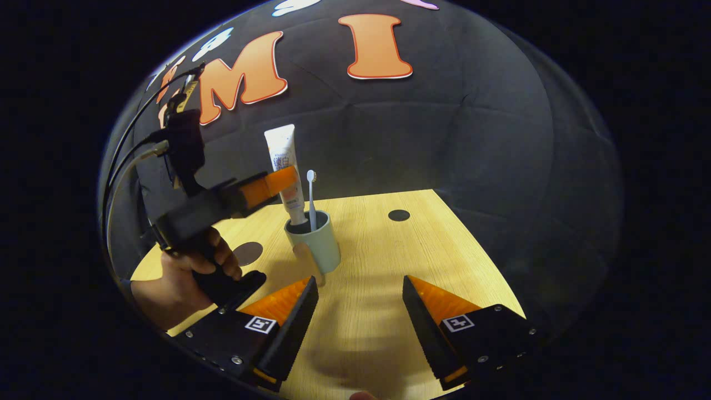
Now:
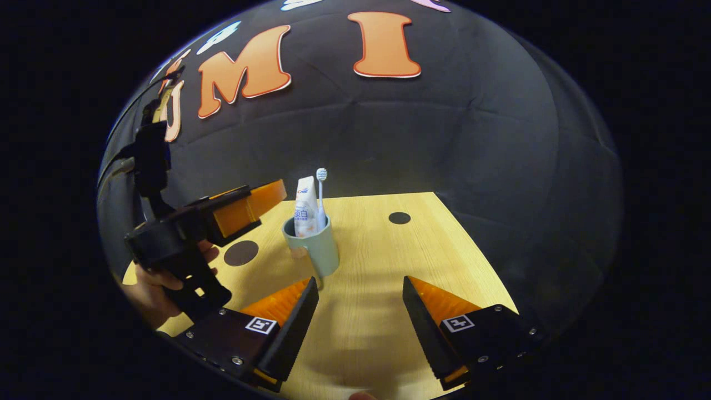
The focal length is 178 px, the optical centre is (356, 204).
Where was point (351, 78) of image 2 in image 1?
[345, 81]
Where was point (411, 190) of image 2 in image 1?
[410, 188]
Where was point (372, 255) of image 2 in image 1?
[373, 252]
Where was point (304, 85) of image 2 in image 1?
[301, 90]
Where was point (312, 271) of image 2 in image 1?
[313, 268]
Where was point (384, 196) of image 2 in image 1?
[383, 195]
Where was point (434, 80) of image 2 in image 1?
[426, 79]
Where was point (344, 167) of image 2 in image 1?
[343, 167]
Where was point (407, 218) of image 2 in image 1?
[407, 215]
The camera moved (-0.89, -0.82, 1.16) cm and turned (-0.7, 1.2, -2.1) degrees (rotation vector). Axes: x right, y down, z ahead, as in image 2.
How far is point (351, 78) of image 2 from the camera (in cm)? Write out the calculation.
In image 1: (345, 81)
Lens distortion: too large to triangulate
Estimated depth ≈ 31.5 cm
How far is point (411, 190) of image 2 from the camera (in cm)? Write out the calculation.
In image 1: (410, 188)
Lens distortion: small
With the camera's turn undone = (410, 188) rotated by (0.7, -1.2, 2.1) degrees = (407, 188)
Disparity in x = 407 - 411 = -4 px, too small to triangulate
Estimated depth ≈ 53.2 cm
